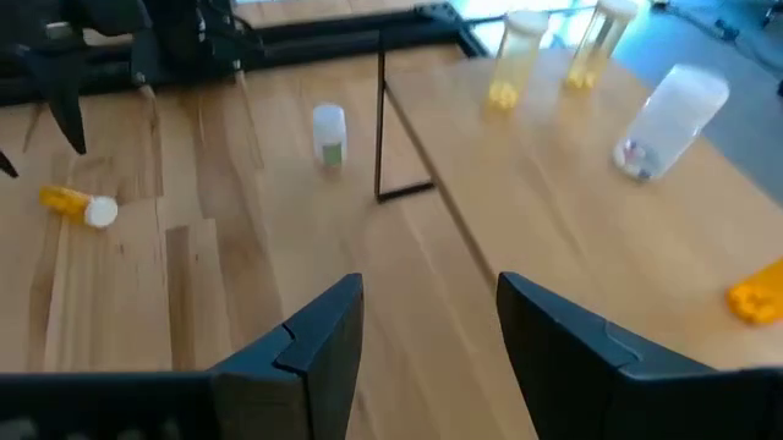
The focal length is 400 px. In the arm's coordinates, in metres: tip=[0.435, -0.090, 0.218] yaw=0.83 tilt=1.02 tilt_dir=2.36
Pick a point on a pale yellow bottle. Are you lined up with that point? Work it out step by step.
Pale yellow bottle: at (616, 25)
Spot straight below the gripper: (395, 434)
Offset right in the image ≈ 0.133 m
Offset up in the image ≈ 0.207 m
Image right, in the arm's axes = (cos(yaw), sin(yaw)) = (cos(0.83), sin(0.83)) = (0.675, 0.738)
Image up, in the arm's axes = (-sin(yaw), cos(yaw)) = (-0.738, 0.675)
Move = offset right × image right + offset up × image up = 0.133 × (0.675, 0.738) + 0.207 × (-0.738, 0.675) = (-0.063, 0.238) m
Target = tip + move = (0.435, -0.090) + (-0.063, 0.238) = (0.372, 0.148) m
Length of the move = √((-0.063)² + 0.238²) = 0.246 m
Lined up (within 0.02 m)? 0.246 ≥ 0.02, so no
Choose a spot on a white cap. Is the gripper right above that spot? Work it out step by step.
White cap: at (102, 209)
Spot straight below the gripper: (395, 434)
Offset right in the image ≈ -0.270 m
Offset up in the image ≈ 0.173 m
Image right, in the arm's axes = (cos(yaw), sin(yaw)) = (cos(0.83), sin(0.83)) = (0.675, 0.738)
Image up, in the arm's axes = (-sin(yaw), cos(yaw)) = (-0.738, 0.675)
Move = offset right × image right + offset up × image up = -0.270 × (0.675, 0.738) + 0.173 × (-0.738, 0.675) = (-0.310, -0.082) m
Target = tip + move = (0.435, -0.090) + (-0.310, -0.082) = (0.125, -0.172) m
Length of the move = √((-0.310)² + (-0.082)²) = 0.321 m
Lined up (within 0.02 m)? 0.321 ≥ 0.02, so no
